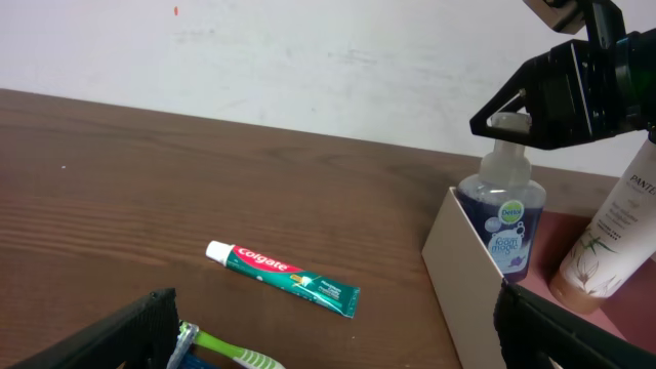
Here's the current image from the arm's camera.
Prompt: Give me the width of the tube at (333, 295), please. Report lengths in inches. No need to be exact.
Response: 1 in

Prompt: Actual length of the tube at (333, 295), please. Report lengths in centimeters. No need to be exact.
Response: 15 cm

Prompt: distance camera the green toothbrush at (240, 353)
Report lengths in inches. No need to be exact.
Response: 9 in

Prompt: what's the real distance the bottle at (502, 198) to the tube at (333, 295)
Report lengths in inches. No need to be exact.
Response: 7 in

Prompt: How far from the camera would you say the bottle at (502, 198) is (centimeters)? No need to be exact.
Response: 29 cm

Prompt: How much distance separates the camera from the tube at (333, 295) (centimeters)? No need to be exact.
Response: 30 cm

